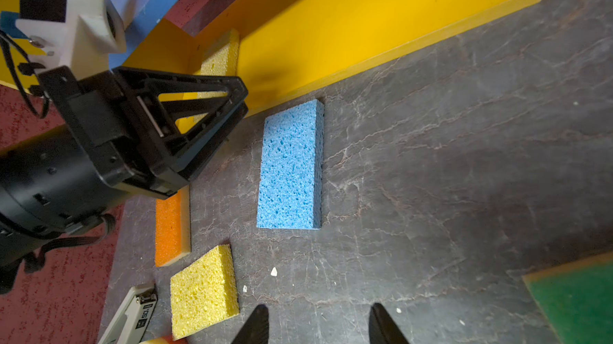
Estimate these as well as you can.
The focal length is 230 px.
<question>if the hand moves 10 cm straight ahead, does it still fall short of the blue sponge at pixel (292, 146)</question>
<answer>yes</answer>
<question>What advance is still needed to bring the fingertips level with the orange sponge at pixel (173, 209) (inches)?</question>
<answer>9.4 in</answer>
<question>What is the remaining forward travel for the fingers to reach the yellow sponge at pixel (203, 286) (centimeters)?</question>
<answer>13.7 cm</answer>
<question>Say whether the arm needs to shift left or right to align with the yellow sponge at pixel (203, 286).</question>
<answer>left</answer>
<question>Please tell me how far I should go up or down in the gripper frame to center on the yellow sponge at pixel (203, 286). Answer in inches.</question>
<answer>down 5.4 in</answer>
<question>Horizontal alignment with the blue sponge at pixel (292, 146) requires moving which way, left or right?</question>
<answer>left</answer>
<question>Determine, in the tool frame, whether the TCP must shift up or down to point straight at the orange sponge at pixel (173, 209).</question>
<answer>down</answer>
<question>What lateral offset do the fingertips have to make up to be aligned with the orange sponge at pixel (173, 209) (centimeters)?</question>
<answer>left 21.7 cm</answer>
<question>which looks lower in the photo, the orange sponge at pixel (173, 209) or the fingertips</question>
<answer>the fingertips</answer>
